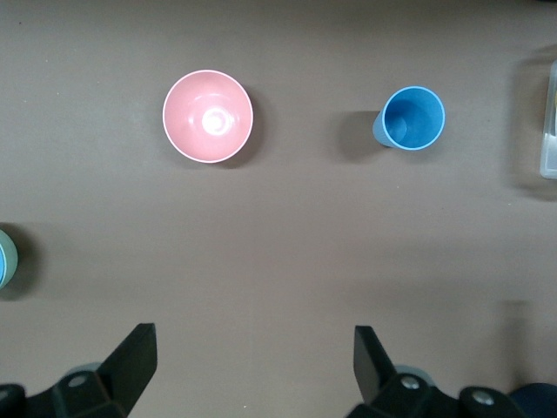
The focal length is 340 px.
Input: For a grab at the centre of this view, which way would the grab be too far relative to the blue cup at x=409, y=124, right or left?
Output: left
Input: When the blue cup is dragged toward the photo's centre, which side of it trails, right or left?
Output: right
